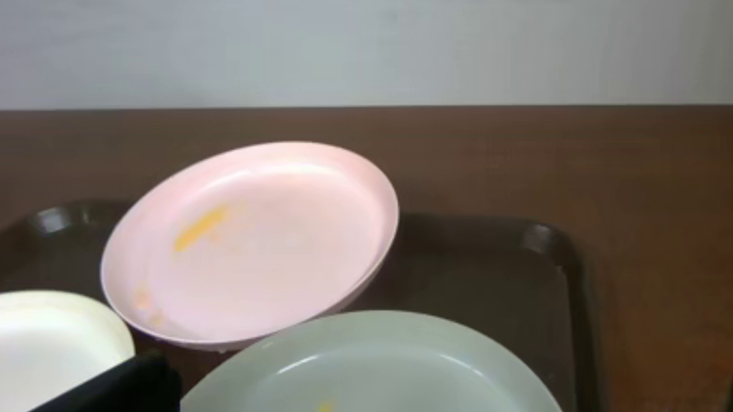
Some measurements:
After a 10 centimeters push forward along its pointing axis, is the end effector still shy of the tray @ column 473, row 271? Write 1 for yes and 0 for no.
1
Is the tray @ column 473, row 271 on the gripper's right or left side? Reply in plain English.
Easy: right.
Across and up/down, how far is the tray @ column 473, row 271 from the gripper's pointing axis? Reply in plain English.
It's 1.4 centimeters to the right and 15.0 centimeters down in the gripper's frame.
